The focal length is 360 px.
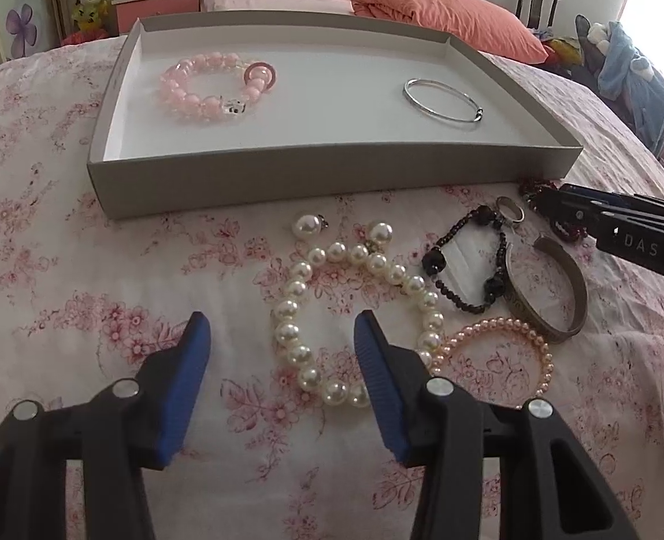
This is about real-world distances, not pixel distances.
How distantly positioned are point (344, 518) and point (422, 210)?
15.2 cm

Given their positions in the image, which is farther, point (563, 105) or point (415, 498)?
point (563, 105)

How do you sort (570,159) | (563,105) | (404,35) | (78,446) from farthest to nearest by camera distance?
1. (563,105)
2. (404,35)
3. (570,159)
4. (78,446)

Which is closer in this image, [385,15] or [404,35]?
[404,35]

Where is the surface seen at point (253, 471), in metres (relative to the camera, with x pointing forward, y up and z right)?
(0.103, -0.068, -0.023)

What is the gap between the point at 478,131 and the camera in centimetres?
25.4

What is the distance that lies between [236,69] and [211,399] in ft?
0.75

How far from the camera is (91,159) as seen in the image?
116 millimetres

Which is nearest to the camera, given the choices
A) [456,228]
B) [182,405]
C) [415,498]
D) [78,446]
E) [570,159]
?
[78,446]

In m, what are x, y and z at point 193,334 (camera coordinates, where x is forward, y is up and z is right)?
(0.103, -0.021, -0.042)

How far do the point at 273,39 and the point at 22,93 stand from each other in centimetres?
23.5

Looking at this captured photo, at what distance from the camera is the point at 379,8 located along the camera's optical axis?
3.802ft

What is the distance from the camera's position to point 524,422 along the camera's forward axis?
0.07 m

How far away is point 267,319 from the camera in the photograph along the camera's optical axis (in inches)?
5.33

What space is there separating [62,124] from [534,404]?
28.1cm

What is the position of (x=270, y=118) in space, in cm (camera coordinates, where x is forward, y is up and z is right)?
(20.6, 9.4, -3.7)

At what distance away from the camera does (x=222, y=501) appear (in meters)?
0.10

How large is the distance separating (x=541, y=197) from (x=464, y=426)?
0.646 ft

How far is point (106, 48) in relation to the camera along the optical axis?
0.796 ft

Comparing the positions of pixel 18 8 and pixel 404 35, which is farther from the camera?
pixel 18 8

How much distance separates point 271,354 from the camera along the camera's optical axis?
12.8cm

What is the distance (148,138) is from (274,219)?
94mm

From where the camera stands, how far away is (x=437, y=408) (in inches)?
2.97
